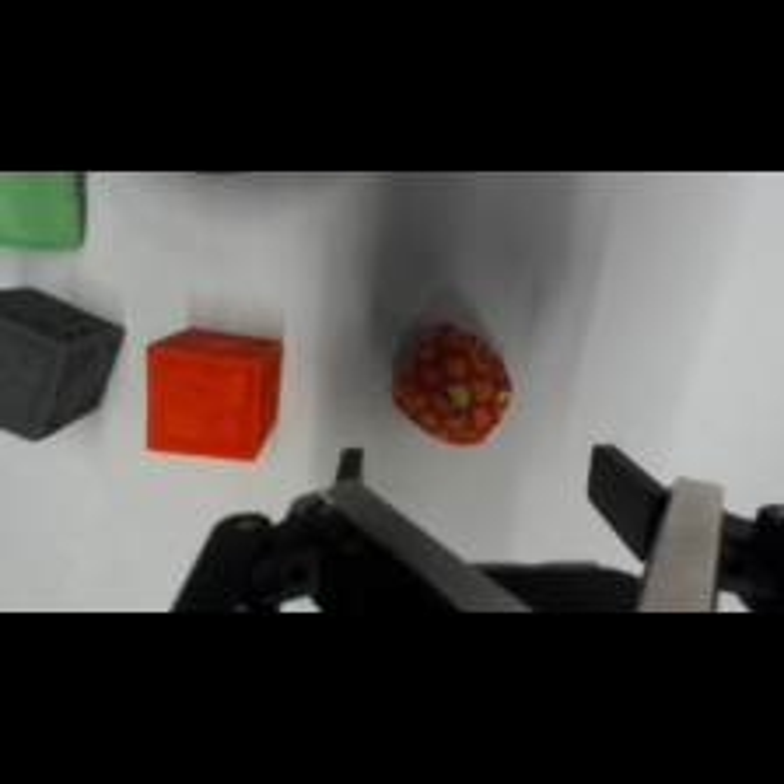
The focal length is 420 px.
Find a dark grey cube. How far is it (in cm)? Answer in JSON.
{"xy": [57, 358], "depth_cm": 20.6}
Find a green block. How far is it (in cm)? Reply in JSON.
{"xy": [43, 211], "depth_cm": 21.3}
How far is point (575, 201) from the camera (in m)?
0.241
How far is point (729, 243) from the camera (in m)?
0.253
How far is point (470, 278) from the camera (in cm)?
25.0
